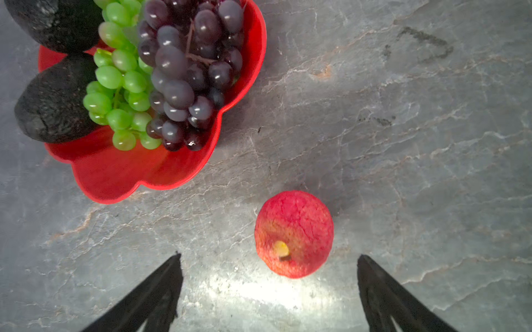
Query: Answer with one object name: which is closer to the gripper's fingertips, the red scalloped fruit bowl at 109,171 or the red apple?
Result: red apple
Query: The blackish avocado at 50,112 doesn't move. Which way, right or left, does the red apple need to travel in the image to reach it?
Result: left
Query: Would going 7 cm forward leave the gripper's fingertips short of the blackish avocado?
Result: yes
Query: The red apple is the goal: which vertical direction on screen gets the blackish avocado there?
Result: down
